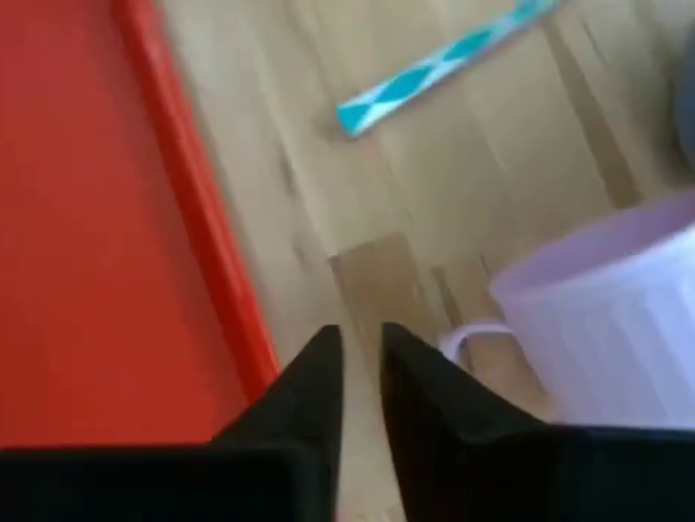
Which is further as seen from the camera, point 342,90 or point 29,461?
point 342,90

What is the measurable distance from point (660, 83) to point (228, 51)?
0.674ft

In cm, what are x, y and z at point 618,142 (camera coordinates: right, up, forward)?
(12.7, 5.5, 22.9)

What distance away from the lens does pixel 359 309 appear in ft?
0.72

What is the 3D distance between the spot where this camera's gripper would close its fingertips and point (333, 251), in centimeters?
11.4

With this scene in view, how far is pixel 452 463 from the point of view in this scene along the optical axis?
62 millimetres

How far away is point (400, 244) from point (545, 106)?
95 mm

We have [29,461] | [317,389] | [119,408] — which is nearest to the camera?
[29,461]

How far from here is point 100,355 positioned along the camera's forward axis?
0.21m

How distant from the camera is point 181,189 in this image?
211mm

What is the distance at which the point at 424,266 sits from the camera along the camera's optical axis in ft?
0.73

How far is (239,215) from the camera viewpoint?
220mm

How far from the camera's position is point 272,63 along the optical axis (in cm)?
22.3

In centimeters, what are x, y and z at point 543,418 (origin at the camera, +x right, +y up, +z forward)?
(9.0, -7.3, 22.2)

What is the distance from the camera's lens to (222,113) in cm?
22.1

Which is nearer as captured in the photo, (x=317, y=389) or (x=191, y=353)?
(x=317, y=389)

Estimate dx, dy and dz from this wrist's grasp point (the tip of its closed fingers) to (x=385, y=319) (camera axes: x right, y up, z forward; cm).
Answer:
(1.5, -0.8, 11.1)

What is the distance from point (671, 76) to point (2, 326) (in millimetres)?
338

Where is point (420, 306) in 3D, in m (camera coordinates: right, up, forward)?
(0.034, -0.021, 0.222)

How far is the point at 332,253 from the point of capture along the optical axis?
8.69 inches

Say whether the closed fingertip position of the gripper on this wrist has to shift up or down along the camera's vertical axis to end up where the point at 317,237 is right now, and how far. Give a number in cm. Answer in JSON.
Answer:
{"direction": "up", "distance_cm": 3.0}

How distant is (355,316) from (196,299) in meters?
0.07

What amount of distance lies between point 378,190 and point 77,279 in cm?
14.8

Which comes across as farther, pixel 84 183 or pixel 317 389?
pixel 84 183

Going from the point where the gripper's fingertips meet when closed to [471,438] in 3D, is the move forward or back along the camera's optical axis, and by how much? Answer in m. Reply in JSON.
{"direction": "back", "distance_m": 0.051}

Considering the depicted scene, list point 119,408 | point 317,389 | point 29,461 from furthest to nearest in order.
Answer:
point 119,408 → point 317,389 → point 29,461

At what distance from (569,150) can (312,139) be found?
12.1 centimetres
